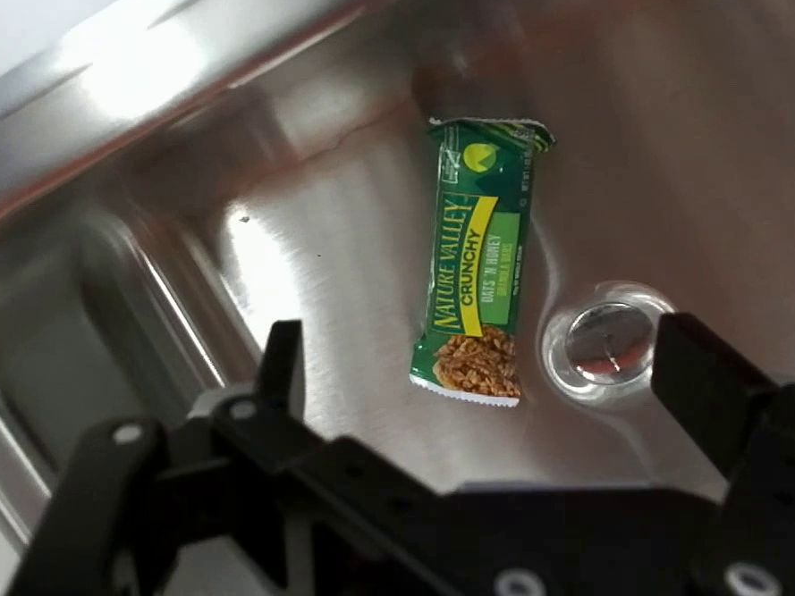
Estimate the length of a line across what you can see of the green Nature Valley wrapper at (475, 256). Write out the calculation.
Physical span ~ 13.5 cm
Opposite edges: (457, 398), (494, 120)
Apparent span = sqrt((494 - 457)**2 + (398 - 120)**2) = 280 px
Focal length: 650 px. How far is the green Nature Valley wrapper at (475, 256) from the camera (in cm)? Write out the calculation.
Distance from the camera = focal length * physical span / apparent span = 650 * 13.5 / 280 = 31.3 cm
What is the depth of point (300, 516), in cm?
9.4
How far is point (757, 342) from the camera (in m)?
0.306
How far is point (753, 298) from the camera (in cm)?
30.0
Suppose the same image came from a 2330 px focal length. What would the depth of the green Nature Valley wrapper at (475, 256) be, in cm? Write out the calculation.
Distance from the camera = focal length * physical span / apparent span = 2330 * 13.5 / 280 = 112.3 cm
